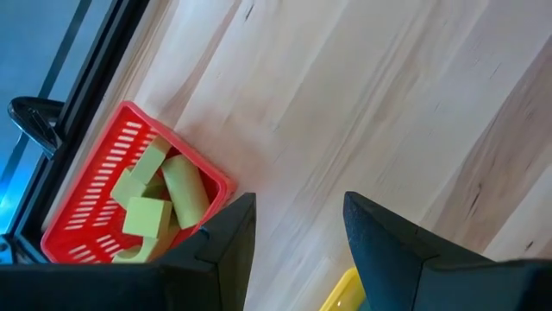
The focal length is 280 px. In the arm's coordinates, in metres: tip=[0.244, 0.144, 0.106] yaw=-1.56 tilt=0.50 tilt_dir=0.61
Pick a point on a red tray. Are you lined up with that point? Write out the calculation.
Red tray: pixel (83, 238)
Where the gripper would land: (336, 190)
Offset right in the picture ≈ -0.232 m
Offset up in the picture ≈ -0.047 m
Picture right, in the arm's axes = (cos(yaw), sin(yaw)) = (cos(-1.56), sin(-1.56)) = (0.011, -1.000)
Picture up, in the arm's axes = (-sin(yaw), cos(yaw)) = (1.000, 0.011)
Move = offset right × picture right + offset up × picture up = -0.232 × (0.011, -1.000) + (-0.047) × (1.000, 0.011) = (-0.050, 0.231) m
Goal = tip + move = (0.244, 0.144) + (-0.050, 0.231) = (0.194, 0.375) m
Distance to move = √((-0.050)² + 0.231²) = 0.236 m
Lined up (within 0.02 m)? 0.236 ≥ 0.02, so no
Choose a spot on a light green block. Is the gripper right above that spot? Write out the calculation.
Light green block: pixel (150, 161)
Where the gripper would land: (336, 190)
Offset right in the picture ≈ -0.141 m
Offset up in the picture ≈ 0.025 m
Picture right, in the arm's axes = (cos(yaw), sin(yaw)) = (cos(-1.56), sin(-1.56)) = (0.011, -1.000)
Picture up, in the arm's axes = (-sin(yaw), cos(yaw)) = (1.000, 0.011)
Move = offset right × picture right + offset up × picture up = -0.141 × (0.011, -1.000) + 0.025 × (1.000, 0.011) = (0.023, 0.141) m
Goal = tip + move = (0.244, 0.144) + (0.023, 0.141) = (0.267, 0.285) m
Distance to move = √(0.023² + 0.141²) = 0.143 m
Lined up (within 0.02 m)? 0.143 ≥ 0.02, so no
